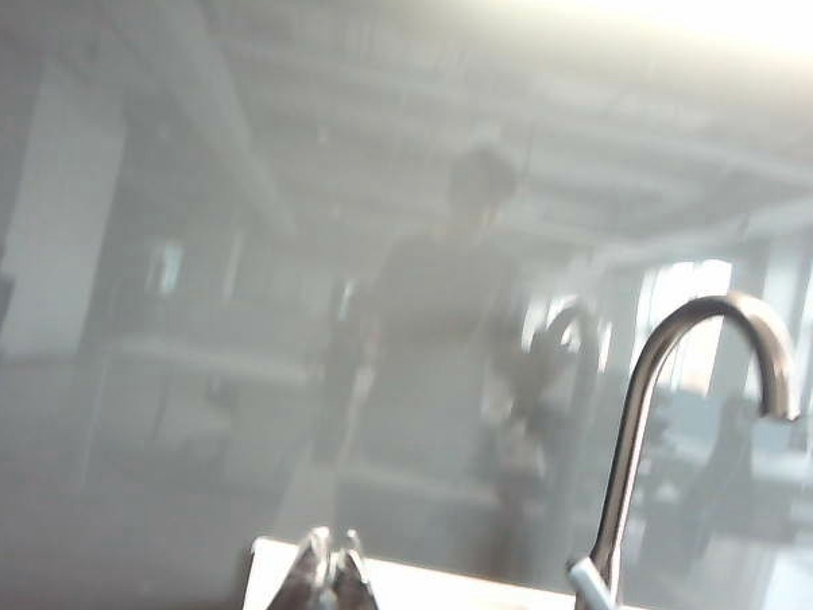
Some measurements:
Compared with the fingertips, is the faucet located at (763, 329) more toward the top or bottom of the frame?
The faucet located at (763, 329) is closer to the top edge than the fingertips.
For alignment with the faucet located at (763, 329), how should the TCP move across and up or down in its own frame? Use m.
To center the faucet located at (763, 329) on the tool axis, the gripper moves 0.267 metres right and 0.141 metres down.
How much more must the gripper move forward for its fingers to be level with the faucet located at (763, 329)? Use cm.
About 31.1 centimetres along the axis.
